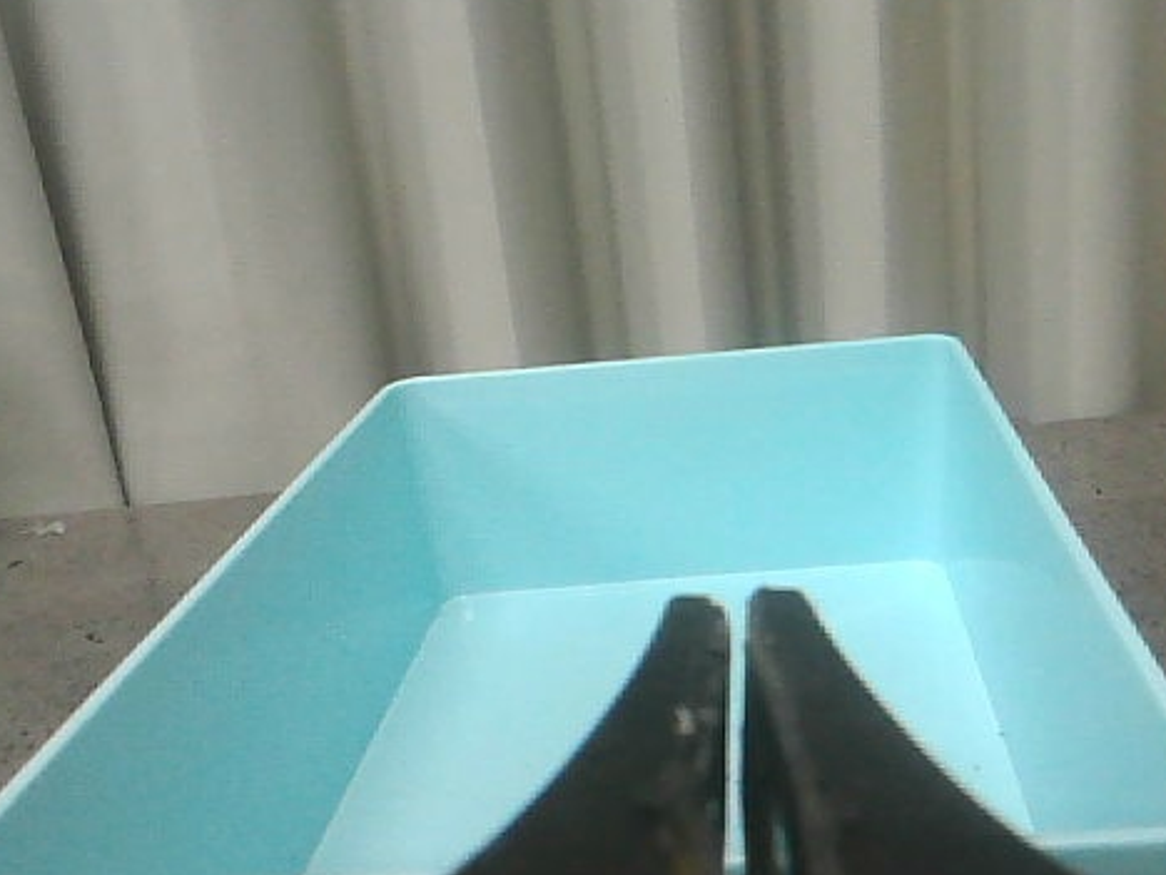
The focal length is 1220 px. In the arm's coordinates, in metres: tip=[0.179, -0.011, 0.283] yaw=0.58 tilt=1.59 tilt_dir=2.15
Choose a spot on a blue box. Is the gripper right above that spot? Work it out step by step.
Blue box: pixel (379, 676)
Where the gripper would land: below the picture
Gap right in the picture ≈ -0.127 m
Gap up in the picture ≈ 0.294 m
Picture right, in the arm's axes = (cos(yaw), sin(yaw)) = (cos(0.58), sin(0.58)) = (0.836, 0.548)
Picture up, in the arm's axes = (-sin(yaw), cos(yaw)) = (-0.548, 0.836)
Move = gap right × picture right + gap up × picture up = -0.127 × (0.836, 0.548) + 0.294 × (-0.548, 0.836) = (-0.267, 0.176) m
Target = tip + move = (0.179, -0.011) + (-0.267, 0.176) = (-0.088, 0.165) m
Length of the move = √((-0.267)² + 0.176²) = 0.320 m
Lined up (within 0.02 m)? 0.320 ≥ 0.02, so no
